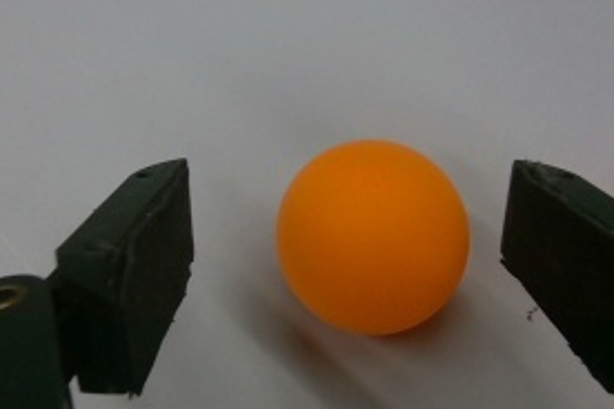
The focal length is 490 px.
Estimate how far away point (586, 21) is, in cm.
15.9
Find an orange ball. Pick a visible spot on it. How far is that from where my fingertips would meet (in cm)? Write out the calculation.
Where the fingertips would meet: at (346, 189), depth ≈ 11.2 cm
Orange ball: at (374, 234), depth ≈ 8.6 cm
Ahead = object depth - fingertip depth = 8.6 - 11.2 = -2.6 cm
Right of the fingertips ≈ 0.3 cm
Down from the fingertips ≈ 0.6 cm
Straight-line distance = sqrt(ahead^2 + right^2 + down^2) = sqrt((-2.6)^2 + 0.3^2 + 0.6^2) = 2.7 cm
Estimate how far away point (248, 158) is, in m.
0.137
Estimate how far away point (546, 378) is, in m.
0.107
